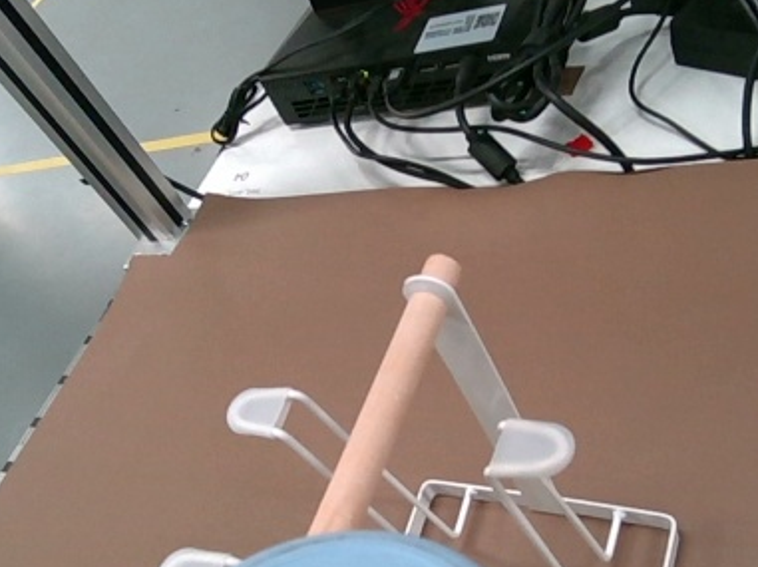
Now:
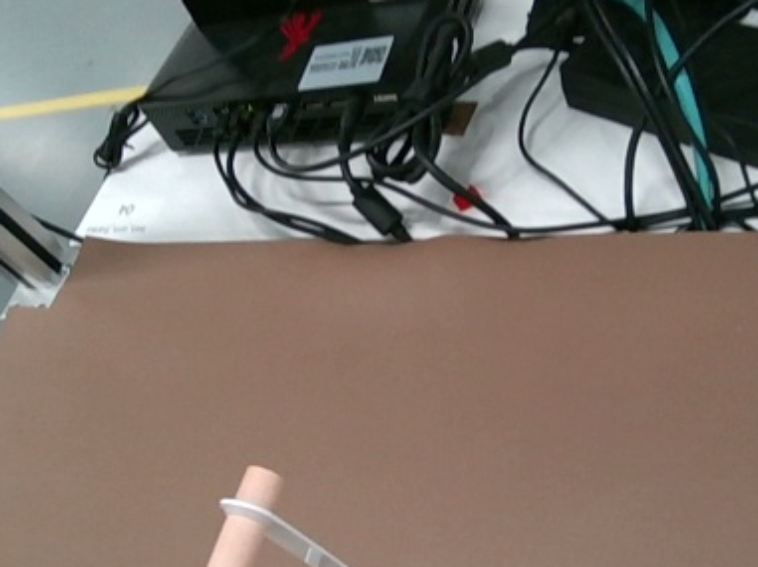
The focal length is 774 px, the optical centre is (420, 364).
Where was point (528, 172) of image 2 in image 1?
[639, 120]
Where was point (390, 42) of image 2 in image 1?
[503, 9]
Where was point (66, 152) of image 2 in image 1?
hidden
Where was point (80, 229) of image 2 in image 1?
[201, 189]
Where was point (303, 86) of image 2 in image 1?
[419, 50]
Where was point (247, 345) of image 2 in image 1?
[366, 275]
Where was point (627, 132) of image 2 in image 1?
[739, 80]
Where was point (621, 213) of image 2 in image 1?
[738, 145]
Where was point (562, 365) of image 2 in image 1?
[686, 274]
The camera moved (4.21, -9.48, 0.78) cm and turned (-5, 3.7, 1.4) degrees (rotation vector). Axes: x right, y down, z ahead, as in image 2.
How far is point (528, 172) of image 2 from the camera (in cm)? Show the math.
Match in image 1: (639, 120)
Lens distortion: small
Without the rotation = (639, 120) rotated by (5, -3.7, -1.4) degrees = (585, 43)
Disparity in y = 43 − 172 = -129 px
Pixels from centre = 43 − 364 = -321 px
Depth = (focal length × move down − pixels from centre × move ahead) / disparity = (774 × (-9.48) − (-321) × 0.78) / (-129) = (-7337.52 − (-250.38)) / (-129) = -7087.14 / (-129) = 54.9 cm
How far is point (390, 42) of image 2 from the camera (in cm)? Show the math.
Match in image 1: (503, 9)
Lens distortion: small
Without the rotation = (503, 9) rotated by (5, -3.7, -1.4) degrees = (445, -76)
Disparity in y = -76 − 42 = -118 px
Pixels from centre = -76 − 364 = -440 px
Depth = (focal length × move down − pixels from centre × move ahead) / disparity = (774 × (-9.48) − (-440) × 0.78) / (-118) = (-7337.52 − (-343.2)) / (-118) = -6994.32 / (-118) = 59.3 cm
